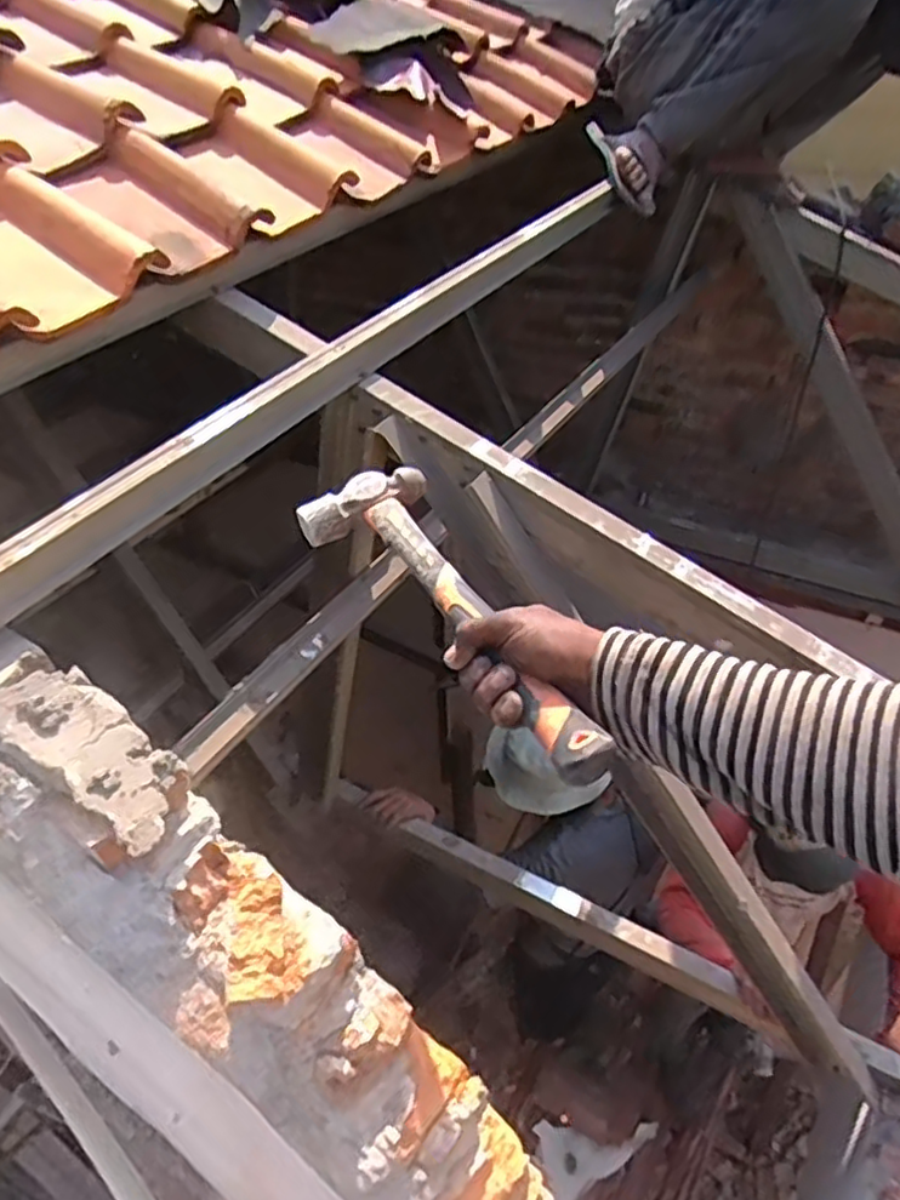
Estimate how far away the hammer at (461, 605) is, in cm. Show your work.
Edge pixels: (326, 493), (614, 760)
Real span across the line of sight ≈ 30.1 cm
Span in the image = sqrt((614 - 326)^2 + (760 - 493)^2) = 393 px
Focal length ≈ 760 px
Distance = focal length * real span / span in the image = 760 * 30.1 / 393 = 58.2 cm
